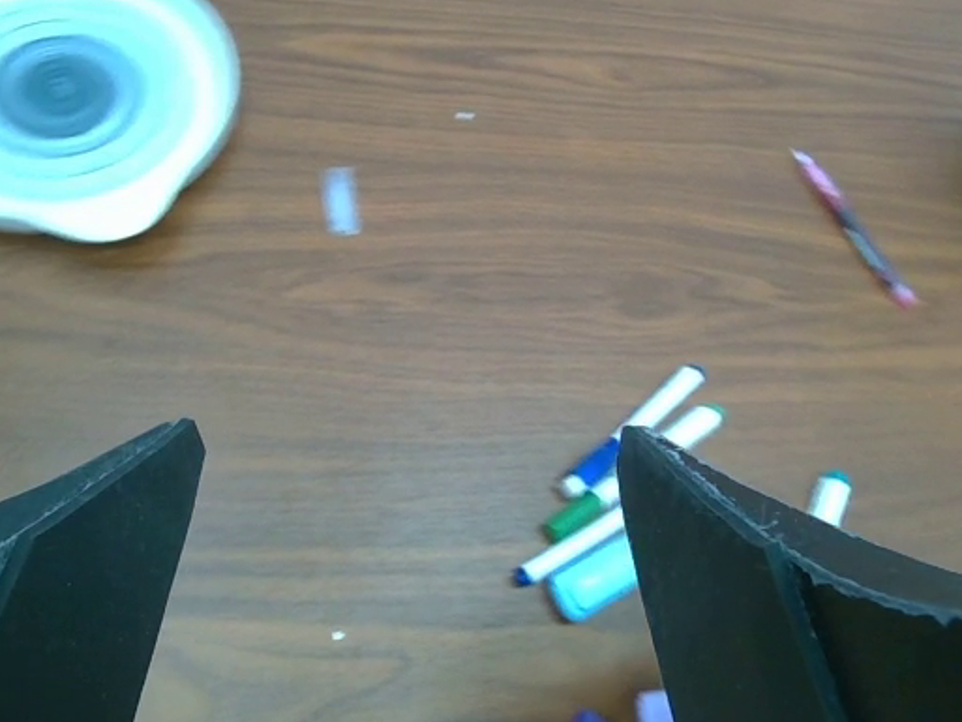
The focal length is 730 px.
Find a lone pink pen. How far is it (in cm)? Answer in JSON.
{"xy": [854, 227], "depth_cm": 49.0}
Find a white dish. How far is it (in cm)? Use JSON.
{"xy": [38, 79], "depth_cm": 39.8}
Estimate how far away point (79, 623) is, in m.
0.099
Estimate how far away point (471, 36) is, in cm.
49.2
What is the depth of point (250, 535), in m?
0.336
